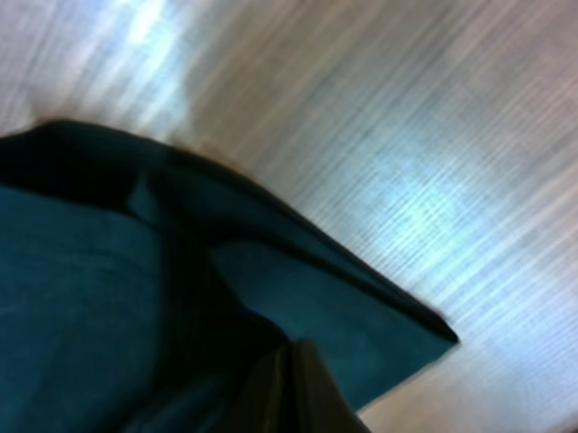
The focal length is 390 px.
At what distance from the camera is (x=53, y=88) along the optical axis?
133mm

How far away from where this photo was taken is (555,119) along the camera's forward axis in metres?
0.152

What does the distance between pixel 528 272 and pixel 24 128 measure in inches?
8.87

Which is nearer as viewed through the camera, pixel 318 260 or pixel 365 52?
pixel 365 52

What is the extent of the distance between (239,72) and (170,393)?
6.75 inches

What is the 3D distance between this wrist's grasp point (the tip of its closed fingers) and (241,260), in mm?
83

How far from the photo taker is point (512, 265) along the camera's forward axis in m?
0.187

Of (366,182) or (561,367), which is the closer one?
(366,182)

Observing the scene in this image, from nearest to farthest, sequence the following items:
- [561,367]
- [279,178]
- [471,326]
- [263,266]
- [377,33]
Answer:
[377,33]
[279,178]
[263,266]
[471,326]
[561,367]

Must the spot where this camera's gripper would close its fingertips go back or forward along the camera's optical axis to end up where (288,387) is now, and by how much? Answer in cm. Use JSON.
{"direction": "back", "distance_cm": 2.4}

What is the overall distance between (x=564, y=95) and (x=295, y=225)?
0.115 metres

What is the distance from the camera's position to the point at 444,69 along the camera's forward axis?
139 mm

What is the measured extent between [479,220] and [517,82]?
5.9cm

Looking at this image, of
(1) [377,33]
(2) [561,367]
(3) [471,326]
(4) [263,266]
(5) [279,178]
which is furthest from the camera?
(2) [561,367]

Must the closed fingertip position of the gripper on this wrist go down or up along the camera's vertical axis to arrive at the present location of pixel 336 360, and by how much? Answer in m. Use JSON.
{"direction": "down", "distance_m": 0.042}

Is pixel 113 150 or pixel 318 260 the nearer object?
pixel 113 150

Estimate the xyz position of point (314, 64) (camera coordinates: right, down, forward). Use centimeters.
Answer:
(0.9, -5.3, 13.5)

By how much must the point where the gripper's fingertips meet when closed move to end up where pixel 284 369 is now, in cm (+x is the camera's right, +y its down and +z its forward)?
(0.0, -0.5, -2.1)

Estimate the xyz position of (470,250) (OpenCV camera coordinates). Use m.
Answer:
(0.084, 0.016, 0.180)

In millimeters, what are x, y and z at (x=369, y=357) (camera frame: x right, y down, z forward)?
(43, 75, 208)

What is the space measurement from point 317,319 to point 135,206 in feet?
0.328

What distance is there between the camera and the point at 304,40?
0.131 m

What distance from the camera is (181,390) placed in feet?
0.691

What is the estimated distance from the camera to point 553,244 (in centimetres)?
18.2

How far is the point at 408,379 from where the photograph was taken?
223 millimetres

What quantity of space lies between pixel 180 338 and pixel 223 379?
0.036 m

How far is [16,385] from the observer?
0.201 meters
